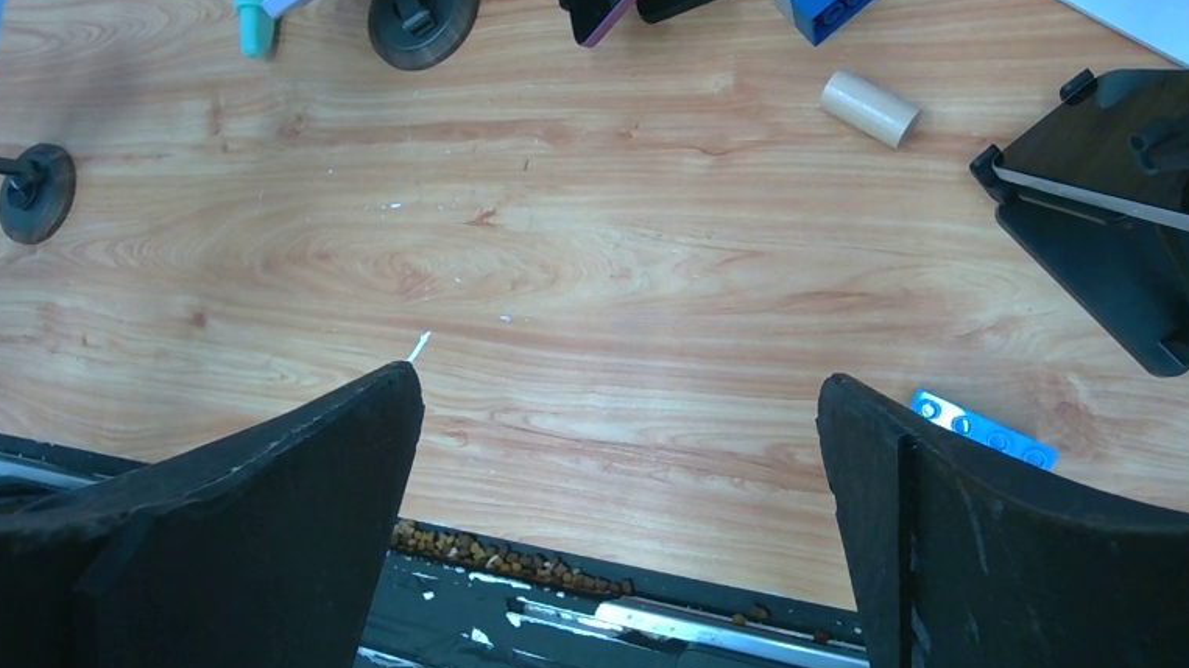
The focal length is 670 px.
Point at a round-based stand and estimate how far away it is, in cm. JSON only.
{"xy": [36, 193], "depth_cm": 59.3}
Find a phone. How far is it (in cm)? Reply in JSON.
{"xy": [1175, 147], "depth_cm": 23.6}
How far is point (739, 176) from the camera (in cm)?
39.9
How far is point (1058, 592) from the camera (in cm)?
6.1
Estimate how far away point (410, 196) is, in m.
0.47
